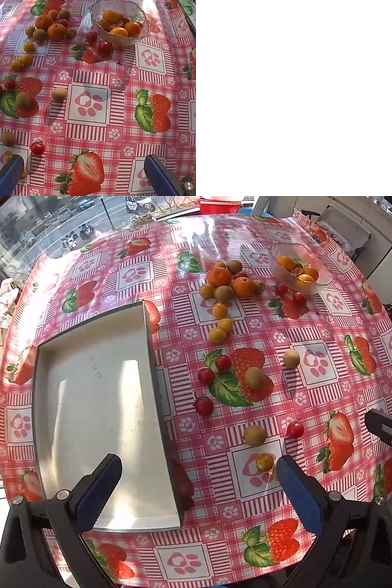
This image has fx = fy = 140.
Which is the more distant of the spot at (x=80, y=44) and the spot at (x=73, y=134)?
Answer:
The spot at (x=80, y=44)
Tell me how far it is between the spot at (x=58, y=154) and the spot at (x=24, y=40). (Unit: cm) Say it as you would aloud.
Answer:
Twenty-five centimetres
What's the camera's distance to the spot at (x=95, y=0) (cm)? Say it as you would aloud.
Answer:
Thirty-three centimetres
